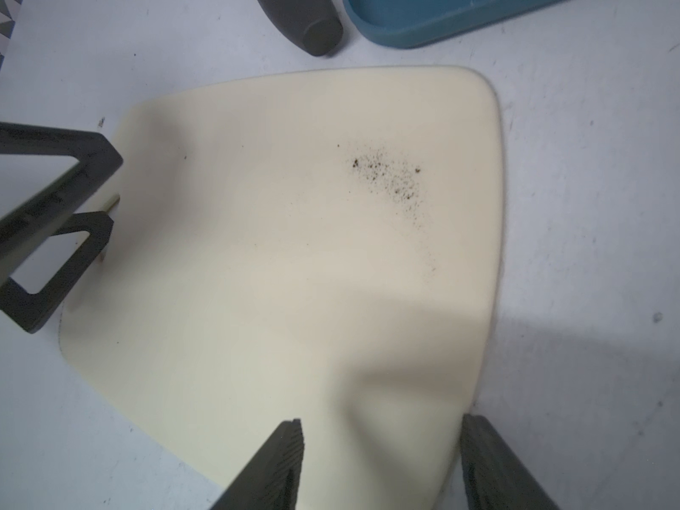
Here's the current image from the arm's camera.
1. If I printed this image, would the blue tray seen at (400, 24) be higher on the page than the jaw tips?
yes
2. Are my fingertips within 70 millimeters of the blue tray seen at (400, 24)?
no
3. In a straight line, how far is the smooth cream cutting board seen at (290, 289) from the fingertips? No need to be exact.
61 millimeters
